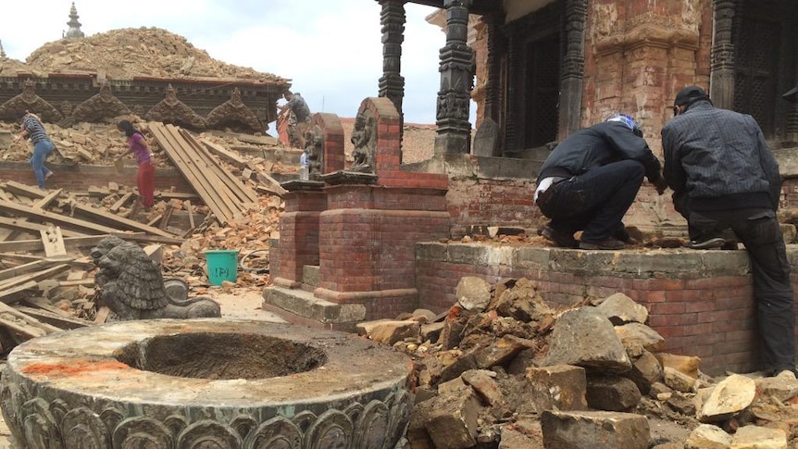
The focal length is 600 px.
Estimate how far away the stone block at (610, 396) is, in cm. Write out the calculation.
Opposite edges: (586, 394), (641, 394)
Actual span: about 29.5 cm
Span in pixels = 641 - 586 = 55 px
Distance from the camera = focal length * actual span / span in pixels = 600 * 29.5 / 55 = 321.8 cm
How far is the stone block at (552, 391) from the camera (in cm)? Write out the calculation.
Opposite edges: (527, 385), (587, 385)
Actual span: about 30.0 cm
Span in pixels = 587 - 527 = 60 px
Distance from the camera = focal length * actual span / span in pixels = 600 * 30.0 / 60 = 300.0 cm
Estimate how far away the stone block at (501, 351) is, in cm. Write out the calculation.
Opposite edges: (478, 367), (530, 339)
Actual span: about 36.6 cm
Span in pixels = sqrt((530 - 478)^2 + (367 - 339)^2) = 59 px
Distance from the camera = focal length * actual span / span in pixels = 600 * 36.6 / 59 = 372.2 cm
